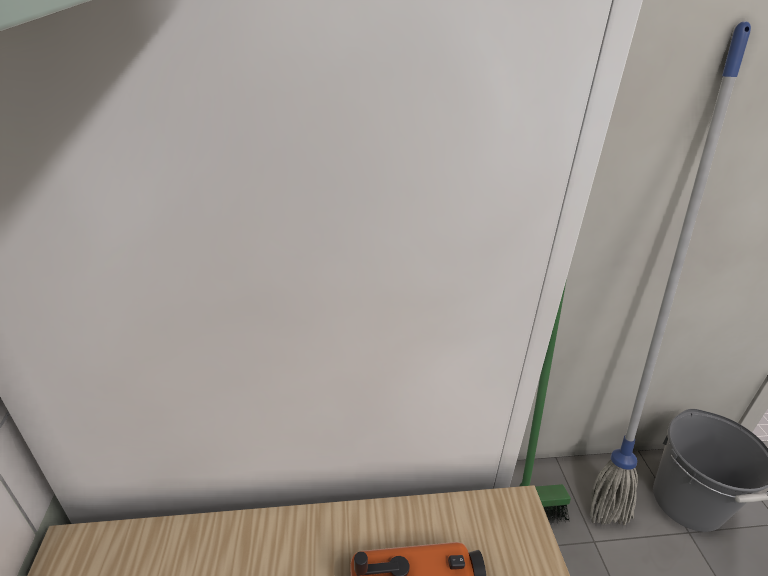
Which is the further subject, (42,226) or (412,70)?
(42,226)

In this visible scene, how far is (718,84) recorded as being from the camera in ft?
3.58

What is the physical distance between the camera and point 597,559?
1.49 m

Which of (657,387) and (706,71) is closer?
(706,71)

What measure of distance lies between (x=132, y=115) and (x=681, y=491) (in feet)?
5.60

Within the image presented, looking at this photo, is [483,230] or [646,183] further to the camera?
[646,183]

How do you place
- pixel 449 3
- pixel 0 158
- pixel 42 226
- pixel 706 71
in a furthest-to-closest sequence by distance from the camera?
pixel 706 71
pixel 42 226
pixel 0 158
pixel 449 3

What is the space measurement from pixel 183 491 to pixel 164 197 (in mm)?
404

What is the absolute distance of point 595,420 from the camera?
5.535 ft

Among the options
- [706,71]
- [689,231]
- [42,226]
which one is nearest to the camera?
[42,226]

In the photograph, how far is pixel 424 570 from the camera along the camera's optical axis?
544 mm

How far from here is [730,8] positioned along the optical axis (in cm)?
100.6

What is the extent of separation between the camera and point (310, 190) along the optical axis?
442 millimetres

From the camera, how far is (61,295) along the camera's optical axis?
47.3cm

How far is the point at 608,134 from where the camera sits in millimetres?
1127

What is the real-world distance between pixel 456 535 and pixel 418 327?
26.9cm

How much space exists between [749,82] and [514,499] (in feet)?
3.36

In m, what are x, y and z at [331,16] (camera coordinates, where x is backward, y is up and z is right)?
(-0.368, 0.193, -0.037)

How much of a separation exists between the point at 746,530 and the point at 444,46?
1.83 m

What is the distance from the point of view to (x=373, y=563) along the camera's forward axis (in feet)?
1.80

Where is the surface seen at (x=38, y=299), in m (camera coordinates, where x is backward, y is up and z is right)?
(-0.473, -0.010, -0.314)

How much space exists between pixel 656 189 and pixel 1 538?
133.3 centimetres

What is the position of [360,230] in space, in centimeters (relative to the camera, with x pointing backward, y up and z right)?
(-46.9, 5.2, -2.1)
